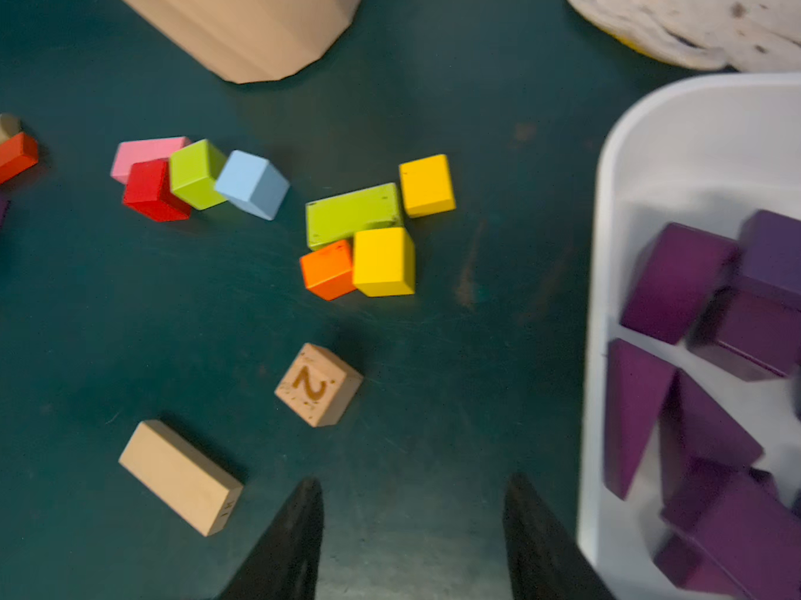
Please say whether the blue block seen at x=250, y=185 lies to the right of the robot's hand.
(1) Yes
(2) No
2
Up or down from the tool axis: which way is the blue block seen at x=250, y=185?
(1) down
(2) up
2
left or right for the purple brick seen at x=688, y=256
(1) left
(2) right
2
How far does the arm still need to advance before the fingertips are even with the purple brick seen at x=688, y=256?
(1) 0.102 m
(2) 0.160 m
1
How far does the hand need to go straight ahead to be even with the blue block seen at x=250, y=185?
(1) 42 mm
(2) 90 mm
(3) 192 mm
3
